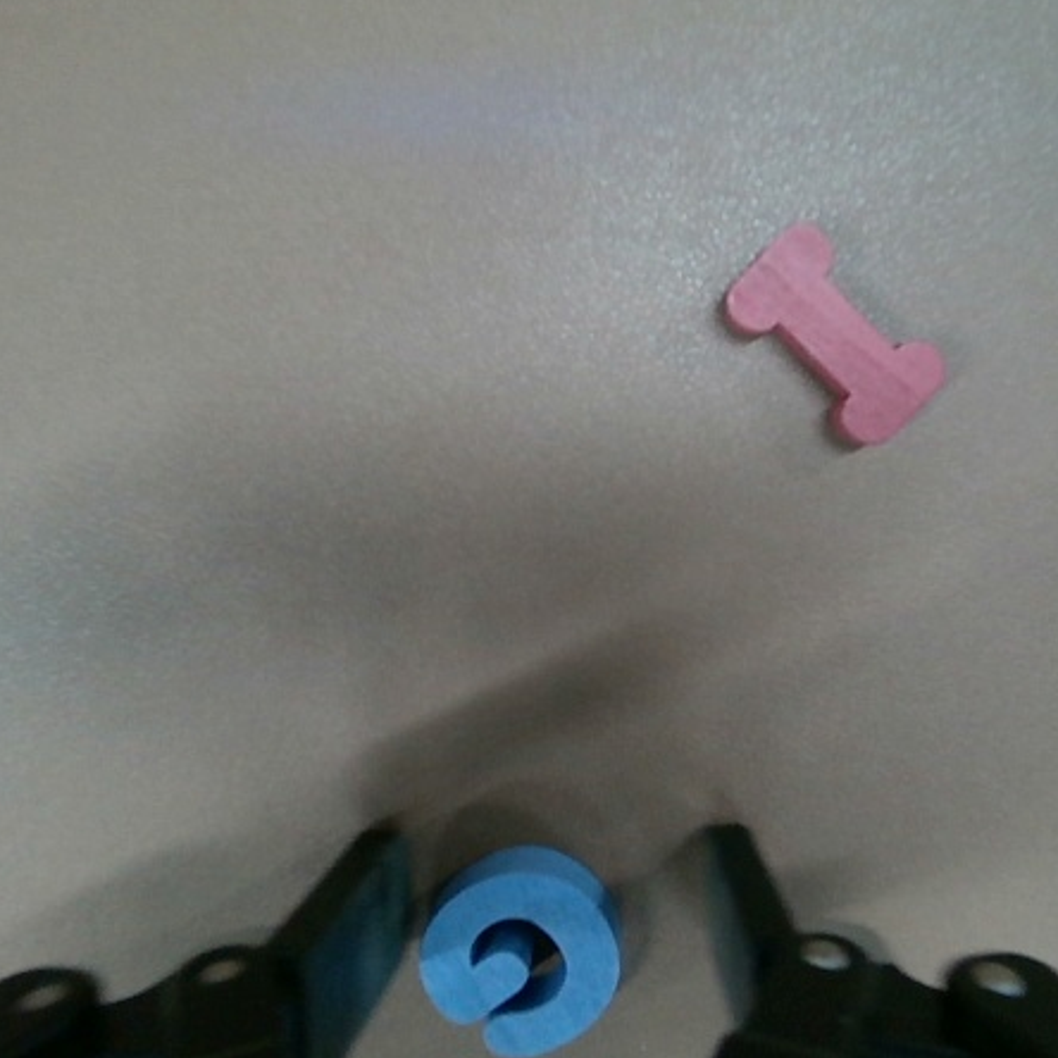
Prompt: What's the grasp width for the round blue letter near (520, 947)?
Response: 3.1 centimeters

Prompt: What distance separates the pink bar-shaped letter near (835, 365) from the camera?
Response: 13.3 centimeters

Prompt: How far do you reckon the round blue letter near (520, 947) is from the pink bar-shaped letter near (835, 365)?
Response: 10.1 centimeters

